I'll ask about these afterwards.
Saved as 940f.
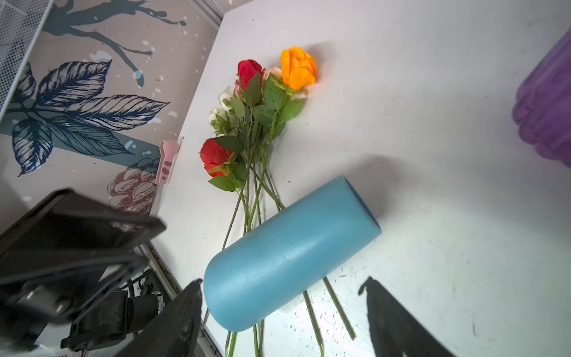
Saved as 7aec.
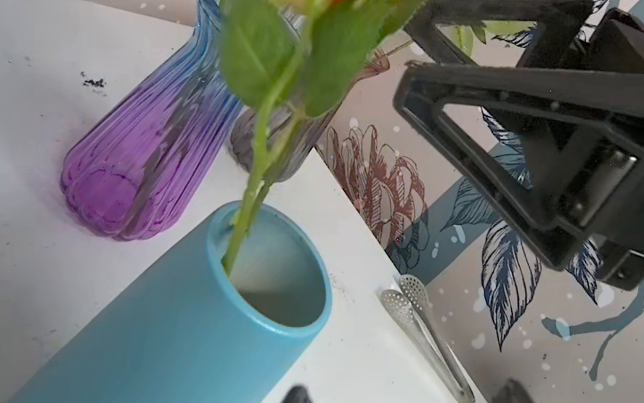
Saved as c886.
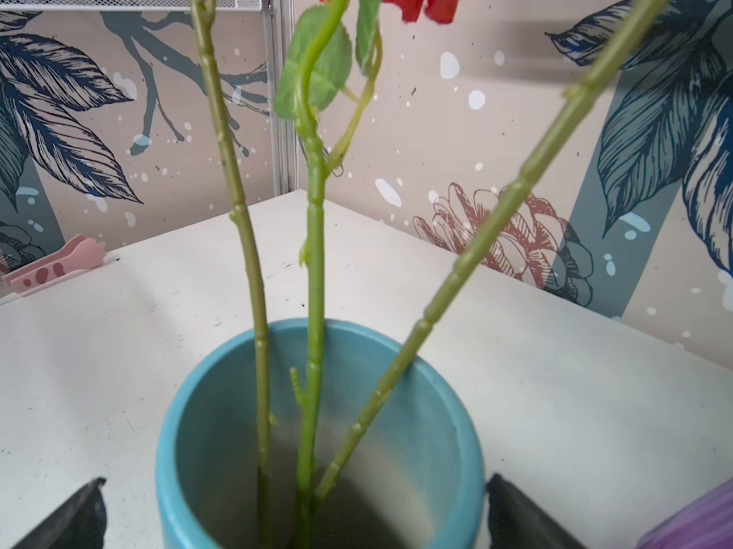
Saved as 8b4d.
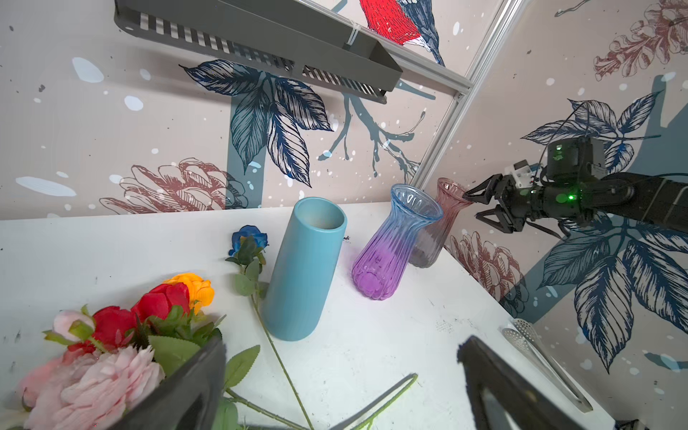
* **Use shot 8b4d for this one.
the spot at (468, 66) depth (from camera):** 71.9 cm.
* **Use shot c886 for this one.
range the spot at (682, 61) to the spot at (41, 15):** 75.5 cm.
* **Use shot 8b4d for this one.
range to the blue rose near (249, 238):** 45.7 cm.
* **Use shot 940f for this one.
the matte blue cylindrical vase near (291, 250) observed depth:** 19.9 cm.
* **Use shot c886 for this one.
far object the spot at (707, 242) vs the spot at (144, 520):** The spot at (707, 242).
